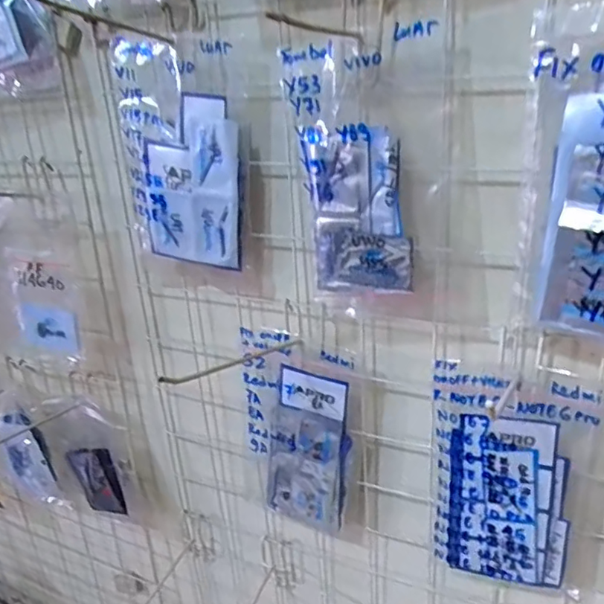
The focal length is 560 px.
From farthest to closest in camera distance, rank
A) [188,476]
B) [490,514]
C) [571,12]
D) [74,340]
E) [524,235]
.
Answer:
[188,476] → [74,340] → [490,514] → [524,235] → [571,12]

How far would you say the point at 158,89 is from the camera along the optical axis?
45.0cm

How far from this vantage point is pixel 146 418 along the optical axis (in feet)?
2.05

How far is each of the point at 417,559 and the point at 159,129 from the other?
0.47 meters

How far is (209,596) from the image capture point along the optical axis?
2.322 feet

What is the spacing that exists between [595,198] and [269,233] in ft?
0.81

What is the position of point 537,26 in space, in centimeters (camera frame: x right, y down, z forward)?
(14.0, -16.4, 33.0)

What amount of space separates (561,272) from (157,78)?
1.104 feet

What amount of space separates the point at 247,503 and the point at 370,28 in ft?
1.53

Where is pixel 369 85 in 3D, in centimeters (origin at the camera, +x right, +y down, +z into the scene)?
(4.7, -15.2, 39.0)

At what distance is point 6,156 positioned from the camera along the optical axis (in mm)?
609

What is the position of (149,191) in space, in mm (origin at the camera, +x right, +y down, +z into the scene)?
(-131, -95, 476)

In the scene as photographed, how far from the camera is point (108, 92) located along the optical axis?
49.6 cm

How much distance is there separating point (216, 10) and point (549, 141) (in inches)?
10.38

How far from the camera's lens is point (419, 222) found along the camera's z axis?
1.367ft

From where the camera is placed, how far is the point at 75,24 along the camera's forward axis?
47.8 cm

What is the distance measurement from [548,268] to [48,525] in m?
0.76

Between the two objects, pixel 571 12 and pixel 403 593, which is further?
pixel 403 593

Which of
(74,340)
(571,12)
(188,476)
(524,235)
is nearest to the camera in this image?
(571,12)

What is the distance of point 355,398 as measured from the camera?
0.48 metres

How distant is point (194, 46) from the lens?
431 mm

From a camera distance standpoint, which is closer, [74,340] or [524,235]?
[524,235]
